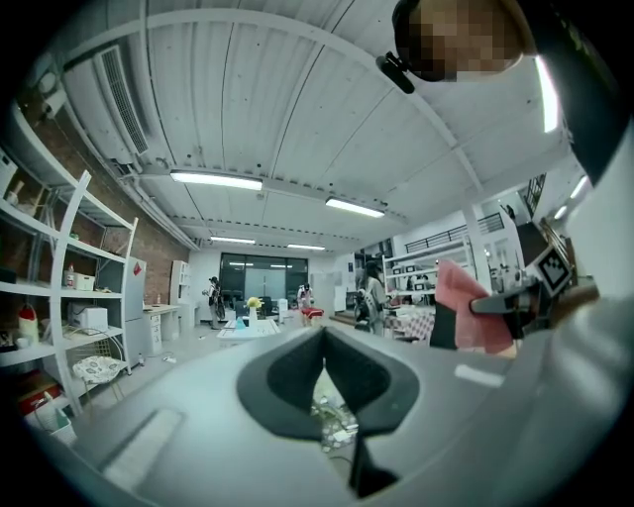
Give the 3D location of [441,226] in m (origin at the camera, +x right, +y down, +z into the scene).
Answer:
(6.371, -1.362, 6.557)

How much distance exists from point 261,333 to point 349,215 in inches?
117.22

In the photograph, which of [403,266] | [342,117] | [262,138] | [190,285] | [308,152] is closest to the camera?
[342,117]

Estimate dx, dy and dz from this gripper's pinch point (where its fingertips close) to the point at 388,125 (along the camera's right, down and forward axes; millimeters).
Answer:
(762, -1487, 1182)

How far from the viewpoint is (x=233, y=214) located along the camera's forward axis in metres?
3.108

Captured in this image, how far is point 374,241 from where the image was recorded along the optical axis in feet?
15.896

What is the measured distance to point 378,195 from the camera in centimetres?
266.1

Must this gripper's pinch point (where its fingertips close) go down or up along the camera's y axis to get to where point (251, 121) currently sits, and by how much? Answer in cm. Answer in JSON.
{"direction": "up", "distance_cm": 145.7}

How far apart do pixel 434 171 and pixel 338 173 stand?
5.256 feet

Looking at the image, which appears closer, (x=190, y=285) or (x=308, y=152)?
(x=308, y=152)

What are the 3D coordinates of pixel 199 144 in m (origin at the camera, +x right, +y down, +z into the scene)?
(-1.503, -1.346, 1.302)

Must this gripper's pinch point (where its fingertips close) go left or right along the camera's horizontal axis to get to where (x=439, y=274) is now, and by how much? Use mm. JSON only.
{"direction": "right", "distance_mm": 207}

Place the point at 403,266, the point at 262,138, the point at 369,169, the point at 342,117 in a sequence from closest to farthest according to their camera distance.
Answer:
the point at 342,117 < the point at 262,138 < the point at 369,169 < the point at 403,266

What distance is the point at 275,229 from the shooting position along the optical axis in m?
3.976

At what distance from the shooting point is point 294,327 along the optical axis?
164.64 inches

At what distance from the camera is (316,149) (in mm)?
1667

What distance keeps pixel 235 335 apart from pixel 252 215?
272.5cm

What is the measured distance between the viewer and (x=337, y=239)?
477.7 cm

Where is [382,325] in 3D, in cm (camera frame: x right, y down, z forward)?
(80.1, 94.5, 172.4)

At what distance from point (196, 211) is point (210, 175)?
2.019m

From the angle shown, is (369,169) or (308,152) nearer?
(308,152)

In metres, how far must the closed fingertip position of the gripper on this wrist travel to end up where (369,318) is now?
1.873

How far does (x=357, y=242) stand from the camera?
4.959 metres

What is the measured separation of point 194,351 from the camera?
1933 mm

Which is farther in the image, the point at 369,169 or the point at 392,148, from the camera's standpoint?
the point at 369,169

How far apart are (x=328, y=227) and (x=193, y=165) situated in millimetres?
3274

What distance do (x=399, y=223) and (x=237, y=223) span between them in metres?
4.117
